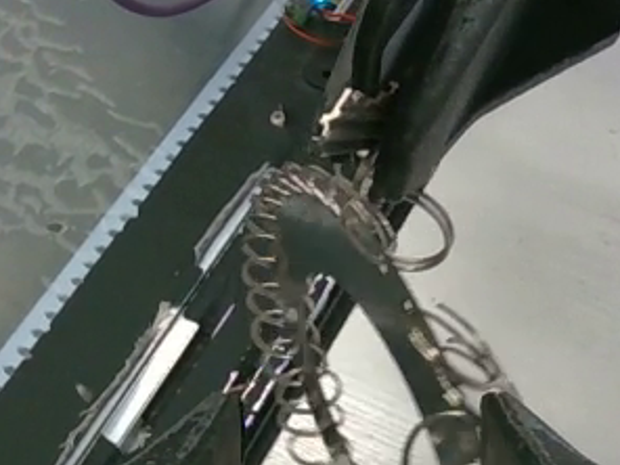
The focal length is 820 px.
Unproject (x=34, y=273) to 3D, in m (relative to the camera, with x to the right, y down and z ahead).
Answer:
(-0.138, 0.021, 0.424)

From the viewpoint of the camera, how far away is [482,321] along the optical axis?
396 mm

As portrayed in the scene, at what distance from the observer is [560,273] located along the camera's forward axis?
1.336ft

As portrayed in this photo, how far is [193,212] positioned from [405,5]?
1.103 feet

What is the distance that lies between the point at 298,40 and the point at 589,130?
0.581 feet

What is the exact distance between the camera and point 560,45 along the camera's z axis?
0.15m

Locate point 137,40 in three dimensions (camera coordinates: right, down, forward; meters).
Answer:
(-0.102, -0.113, 0.509)

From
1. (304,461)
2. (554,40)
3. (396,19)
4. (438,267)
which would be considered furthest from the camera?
(438,267)

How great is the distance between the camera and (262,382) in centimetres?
38.4

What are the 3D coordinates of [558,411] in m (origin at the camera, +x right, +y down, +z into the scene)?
(0.116, 0.083, 0.367)

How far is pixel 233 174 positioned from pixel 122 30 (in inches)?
5.21

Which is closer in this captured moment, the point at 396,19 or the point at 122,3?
the point at 396,19

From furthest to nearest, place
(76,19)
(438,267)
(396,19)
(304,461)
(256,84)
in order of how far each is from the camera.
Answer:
(76,19) → (256,84) → (438,267) → (304,461) → (396,19)

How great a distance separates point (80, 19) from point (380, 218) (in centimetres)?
44.2

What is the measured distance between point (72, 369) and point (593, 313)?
0.834ft

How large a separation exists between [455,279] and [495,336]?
0.04 m

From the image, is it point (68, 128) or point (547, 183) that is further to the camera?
point (68, 128)

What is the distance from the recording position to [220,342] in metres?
0.40

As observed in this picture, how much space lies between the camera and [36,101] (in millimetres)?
486

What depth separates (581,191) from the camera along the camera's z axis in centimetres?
43.4

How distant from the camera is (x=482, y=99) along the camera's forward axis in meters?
0.14

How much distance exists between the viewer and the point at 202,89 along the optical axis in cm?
48.5

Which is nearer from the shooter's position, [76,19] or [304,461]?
[304,461]
